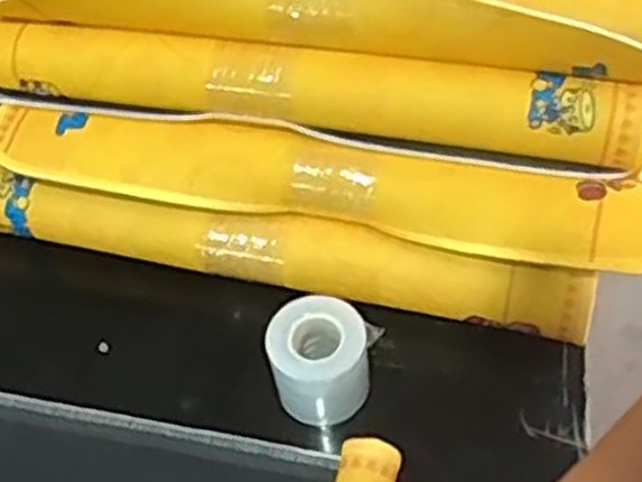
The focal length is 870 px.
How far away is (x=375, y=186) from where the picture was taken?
0.607 m

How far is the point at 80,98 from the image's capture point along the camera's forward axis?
2.134ft

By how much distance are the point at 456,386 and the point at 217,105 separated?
0.865ft

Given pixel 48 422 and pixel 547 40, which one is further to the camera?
pixel 48 422

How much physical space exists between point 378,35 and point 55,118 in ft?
0.841

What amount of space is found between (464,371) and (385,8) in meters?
0.258

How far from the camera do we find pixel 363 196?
614 mm

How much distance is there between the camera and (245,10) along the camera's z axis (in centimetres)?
59.6

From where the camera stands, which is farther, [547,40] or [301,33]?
[301,33]

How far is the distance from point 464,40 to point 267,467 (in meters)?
0.309

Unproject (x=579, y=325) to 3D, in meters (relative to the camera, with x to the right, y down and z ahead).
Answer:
(0.177, 0.058, 0.593)

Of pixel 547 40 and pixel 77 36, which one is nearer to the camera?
pixel 547 40

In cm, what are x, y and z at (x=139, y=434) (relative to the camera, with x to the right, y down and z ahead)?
(-12.5, 13.3, 59.7)

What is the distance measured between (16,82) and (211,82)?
0.157 metres

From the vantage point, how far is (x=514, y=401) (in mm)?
603

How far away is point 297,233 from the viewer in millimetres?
635

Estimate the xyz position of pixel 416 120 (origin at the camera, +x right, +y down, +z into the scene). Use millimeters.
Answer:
(65, -83, 597)

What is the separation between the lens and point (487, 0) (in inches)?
21.04

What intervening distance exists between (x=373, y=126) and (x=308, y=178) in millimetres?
60

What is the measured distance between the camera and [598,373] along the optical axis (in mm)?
1640

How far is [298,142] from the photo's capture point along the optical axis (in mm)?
621
